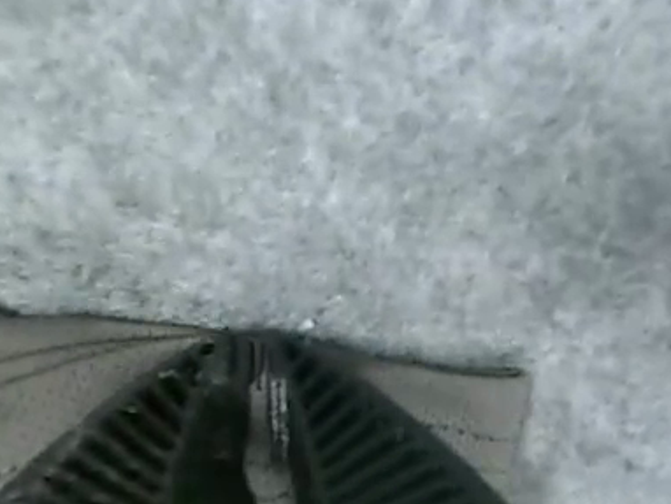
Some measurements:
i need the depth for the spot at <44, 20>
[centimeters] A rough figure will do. 10 cm
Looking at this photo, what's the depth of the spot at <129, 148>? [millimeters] 110 mm
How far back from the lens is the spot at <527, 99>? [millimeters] 106 mm
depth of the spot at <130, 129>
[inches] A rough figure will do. 4 in
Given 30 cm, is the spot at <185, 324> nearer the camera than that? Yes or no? yes
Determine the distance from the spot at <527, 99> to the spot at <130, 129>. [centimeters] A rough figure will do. 5 cm
